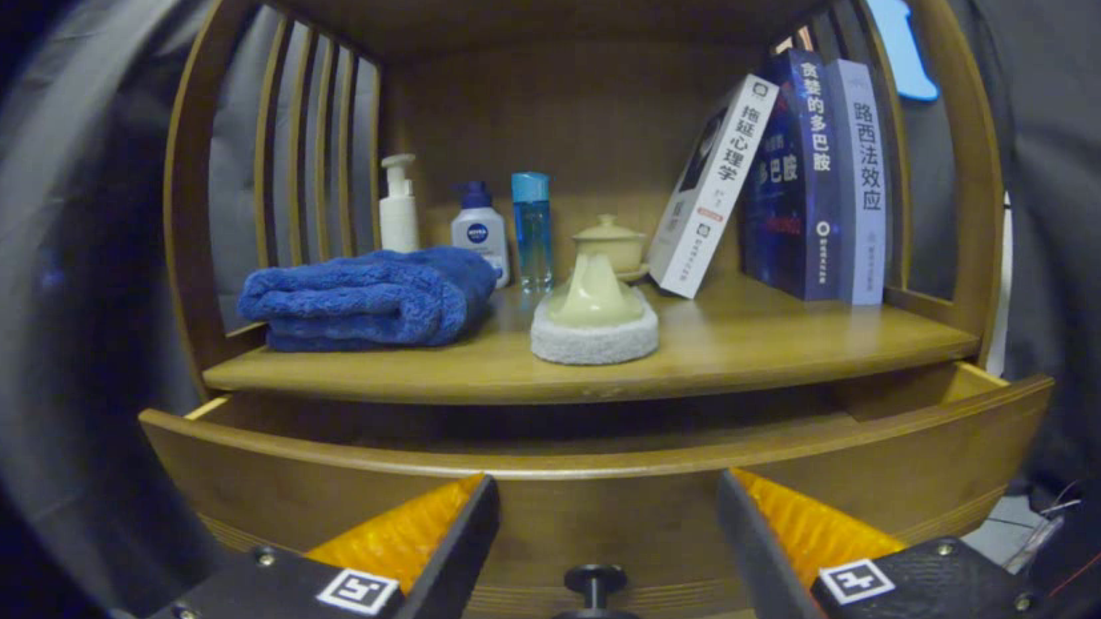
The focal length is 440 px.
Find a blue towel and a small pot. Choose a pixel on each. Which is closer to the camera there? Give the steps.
Blue towel: pixel (380, 300), depth ≈ 25.0 cm
Small pot: pixel (605, 240), depth ≈ 43.1 cm
Comparison: 25.0 < 43.1
Closer: blue towel
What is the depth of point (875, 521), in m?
0.15
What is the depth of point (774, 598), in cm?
7.5
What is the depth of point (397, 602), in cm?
6.2
